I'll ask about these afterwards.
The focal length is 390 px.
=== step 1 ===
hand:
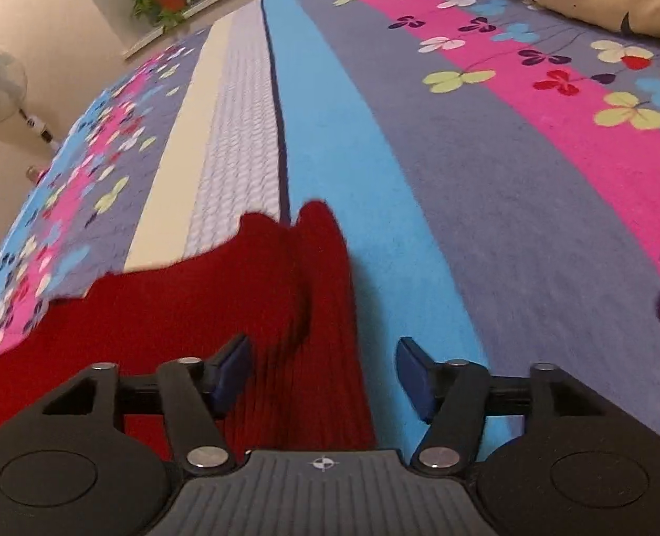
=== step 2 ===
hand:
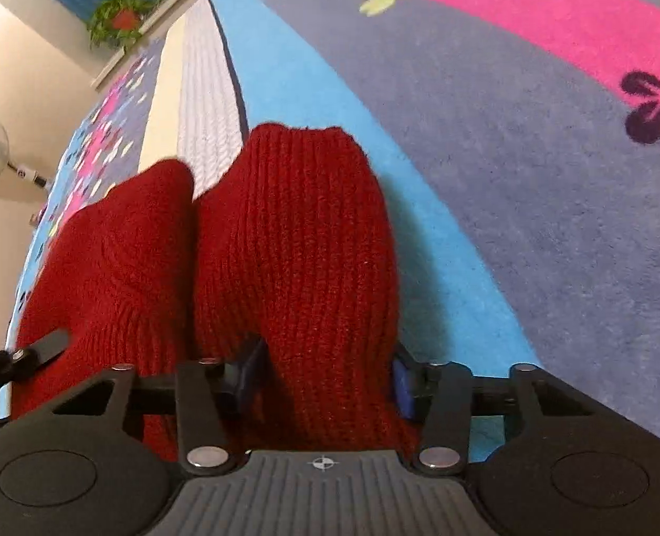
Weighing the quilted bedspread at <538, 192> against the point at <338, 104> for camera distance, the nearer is the quilted bedspread at <538, 192>.
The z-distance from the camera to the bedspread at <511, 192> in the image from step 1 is 258 millimetres.
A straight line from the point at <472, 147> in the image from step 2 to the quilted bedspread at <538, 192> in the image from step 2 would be 51 millimetres long.
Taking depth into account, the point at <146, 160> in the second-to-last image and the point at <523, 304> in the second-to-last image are 582 millimetres apart.
